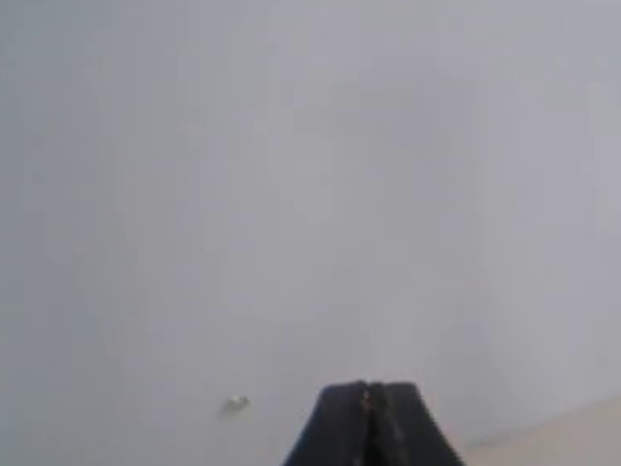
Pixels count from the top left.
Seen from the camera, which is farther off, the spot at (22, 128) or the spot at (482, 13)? The spot at (482, 13).
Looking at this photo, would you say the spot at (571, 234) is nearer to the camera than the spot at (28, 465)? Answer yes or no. No.
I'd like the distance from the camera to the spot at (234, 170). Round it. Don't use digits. Sixty centimetres.
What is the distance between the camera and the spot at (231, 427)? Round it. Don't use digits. Sixty-seven centimetres.
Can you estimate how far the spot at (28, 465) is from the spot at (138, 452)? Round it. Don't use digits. Eight centimetres.
